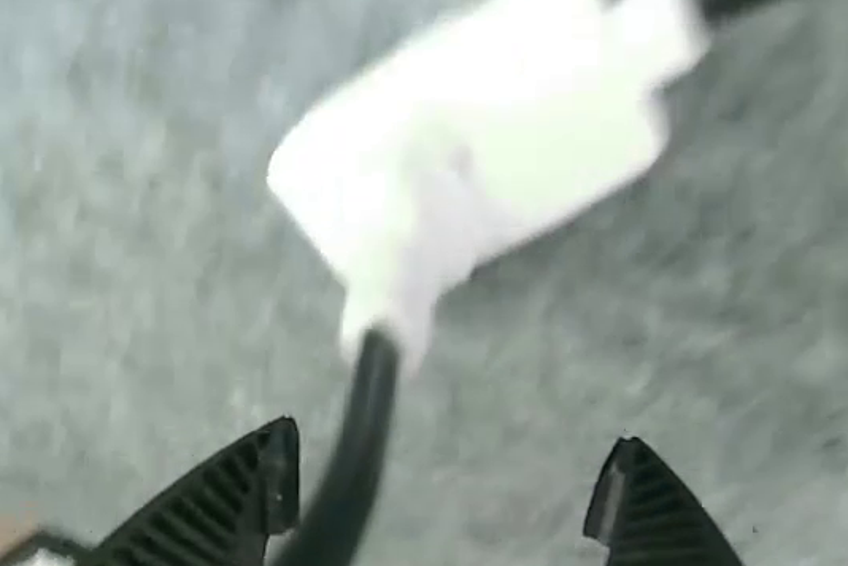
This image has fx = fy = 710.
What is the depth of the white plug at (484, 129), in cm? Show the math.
True span ≈ 3.8 cm
Edge pixels: (409, 41), (563, 221)
Span in the image = √((563 - 409)² + (221 - 41)²) = 237 px
Depth = focal length × true span / span in the image = 710 × 3.8 / 237 = 11.4 cm
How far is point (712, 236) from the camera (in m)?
0.121
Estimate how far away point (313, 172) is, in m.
0.118
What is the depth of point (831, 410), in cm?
13.8
